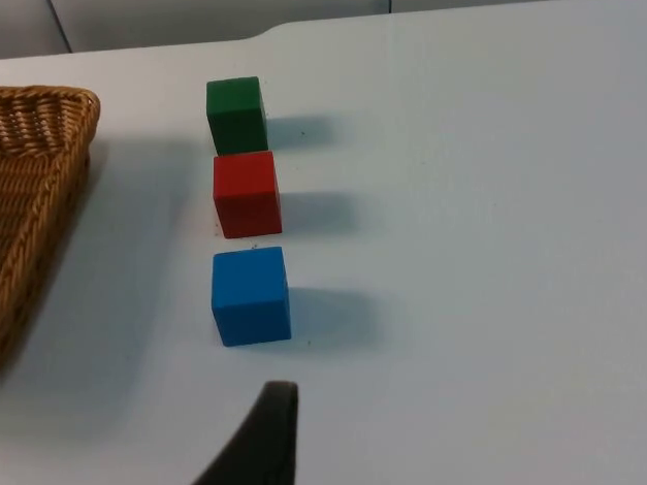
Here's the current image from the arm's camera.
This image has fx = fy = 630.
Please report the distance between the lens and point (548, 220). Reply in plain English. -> Point (548, 220) is at a depth of 0.507 m.
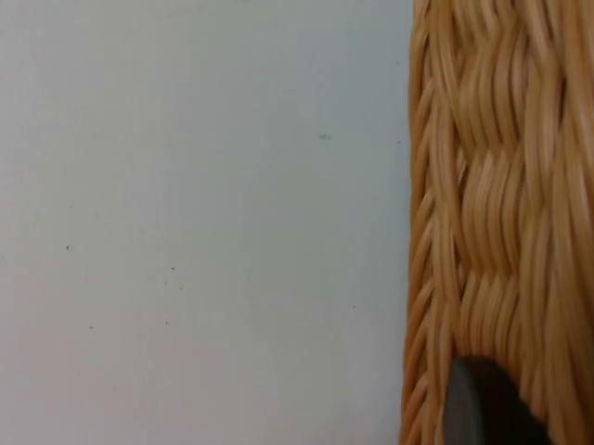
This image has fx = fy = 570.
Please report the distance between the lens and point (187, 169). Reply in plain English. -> Point (187, 169) is at a depth of 0.238 m.
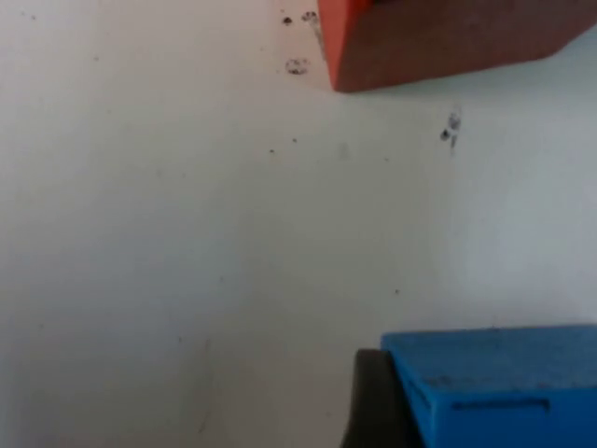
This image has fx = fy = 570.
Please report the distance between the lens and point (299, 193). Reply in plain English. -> Point (299, 193) is at a depth of 0.138 m.
